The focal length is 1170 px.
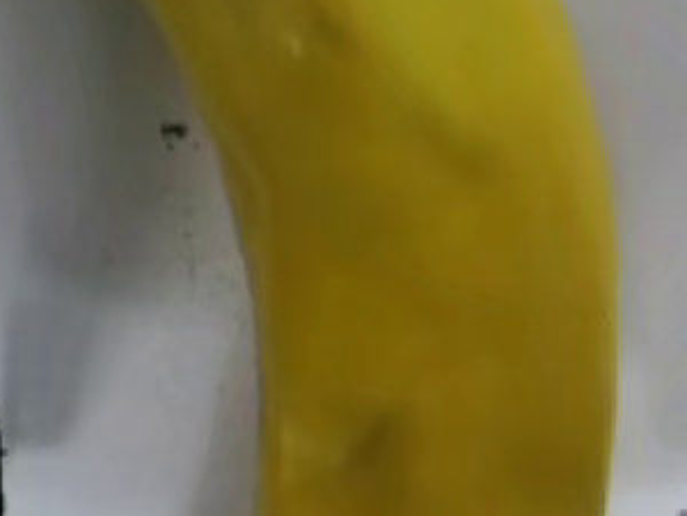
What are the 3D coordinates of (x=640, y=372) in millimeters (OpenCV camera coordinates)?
(37, 14, 146)

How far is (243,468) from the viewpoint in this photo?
0.145m

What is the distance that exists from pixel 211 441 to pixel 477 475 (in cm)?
4.0

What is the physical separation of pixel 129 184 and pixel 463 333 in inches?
1.83

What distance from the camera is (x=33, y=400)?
14.2 centimetres

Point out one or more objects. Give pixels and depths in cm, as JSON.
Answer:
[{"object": "banana", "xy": [415, 214], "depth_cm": 11.3}]

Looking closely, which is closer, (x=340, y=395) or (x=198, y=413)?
(x=340, y=395)

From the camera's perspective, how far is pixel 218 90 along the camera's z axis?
114 millimetres

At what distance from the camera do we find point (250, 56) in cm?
11.1

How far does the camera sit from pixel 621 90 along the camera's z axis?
140 millimetres

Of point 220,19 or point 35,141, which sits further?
point 35,141

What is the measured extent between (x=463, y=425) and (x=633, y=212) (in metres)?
0.042

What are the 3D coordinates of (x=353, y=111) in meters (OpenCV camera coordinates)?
(0.001, -0.014, 0.110)

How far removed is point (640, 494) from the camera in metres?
0.148

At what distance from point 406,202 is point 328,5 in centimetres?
2.0

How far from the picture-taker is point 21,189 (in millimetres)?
138

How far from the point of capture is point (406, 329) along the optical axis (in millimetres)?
114
